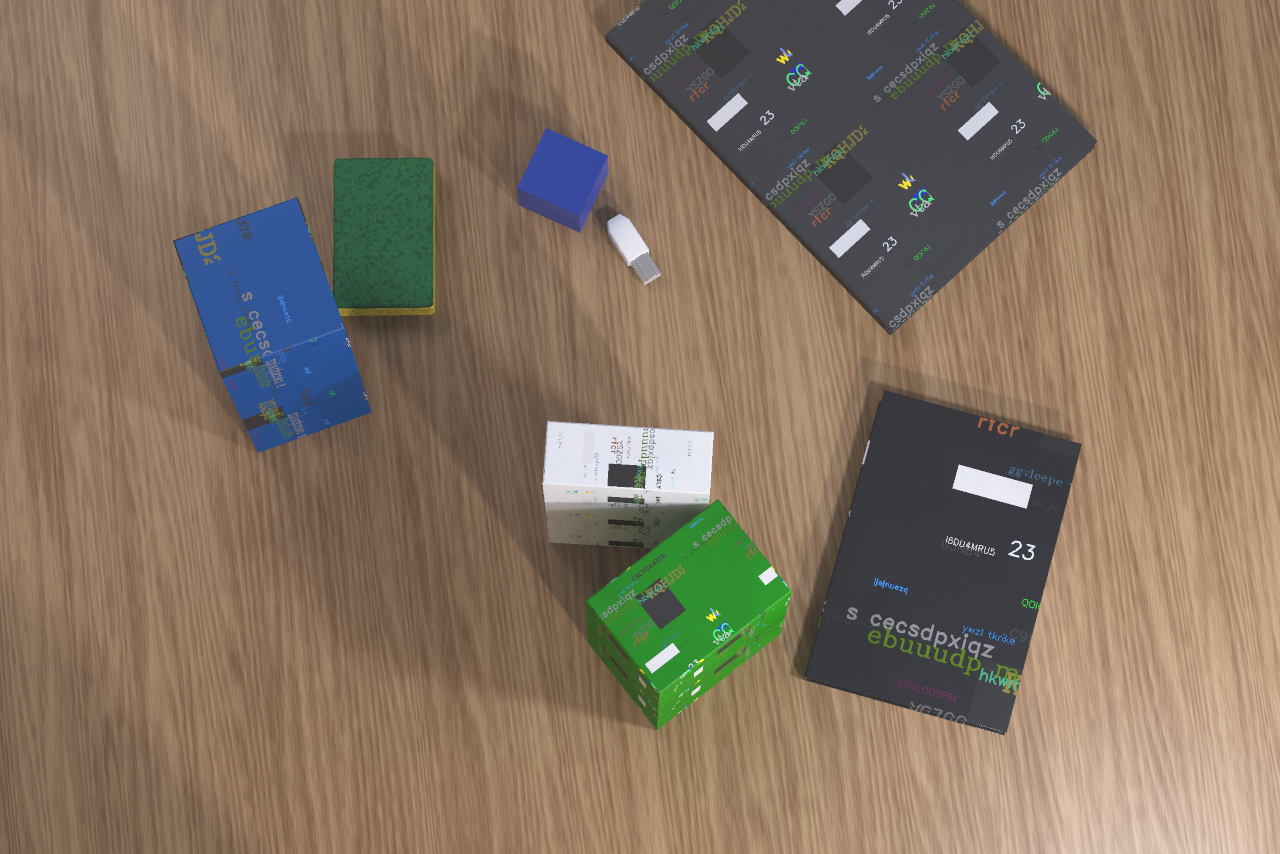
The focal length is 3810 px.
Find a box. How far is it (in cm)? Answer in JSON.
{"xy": [623, 482], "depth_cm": 203.2}
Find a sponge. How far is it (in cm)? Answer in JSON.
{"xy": [384, 236], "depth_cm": 222.3}
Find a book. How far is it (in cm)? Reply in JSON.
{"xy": [862, 128], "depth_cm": 225.0}
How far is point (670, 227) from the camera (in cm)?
225.1
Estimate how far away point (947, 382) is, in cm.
223.3
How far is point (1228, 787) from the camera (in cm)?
218.5
